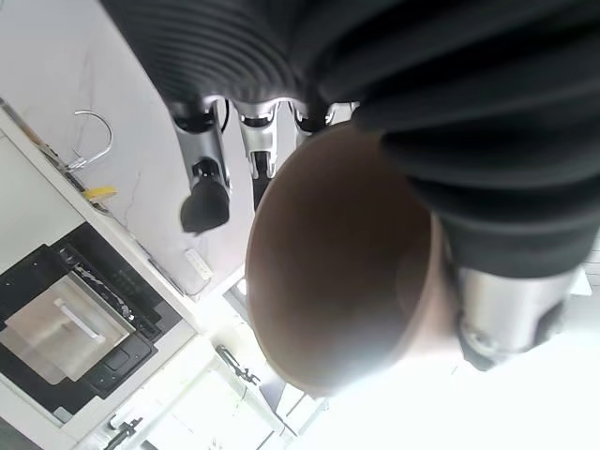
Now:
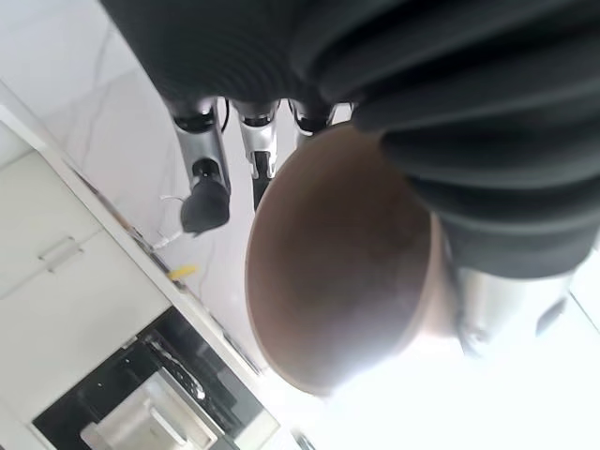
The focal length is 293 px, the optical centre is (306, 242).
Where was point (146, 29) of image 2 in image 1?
on the gripper
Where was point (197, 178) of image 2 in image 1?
on the gripper
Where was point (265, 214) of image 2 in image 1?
on the gripper
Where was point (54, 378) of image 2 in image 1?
out of view
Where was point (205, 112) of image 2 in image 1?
on the gripper
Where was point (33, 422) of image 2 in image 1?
out of view
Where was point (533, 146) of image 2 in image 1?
on the gripper
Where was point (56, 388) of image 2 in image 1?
out of view
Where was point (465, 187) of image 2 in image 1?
on the gripper
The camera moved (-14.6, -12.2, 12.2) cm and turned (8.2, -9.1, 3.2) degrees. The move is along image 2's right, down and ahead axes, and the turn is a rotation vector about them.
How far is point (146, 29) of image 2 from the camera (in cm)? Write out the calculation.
In image 1: it moves with the camera, so can't triangulate
Depth by eye ≈ 6.4 cm
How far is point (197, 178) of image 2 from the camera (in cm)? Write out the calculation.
In image 1: it moves with the camera, so can't triangulate
Depth by eye ≈ 12.2 cm
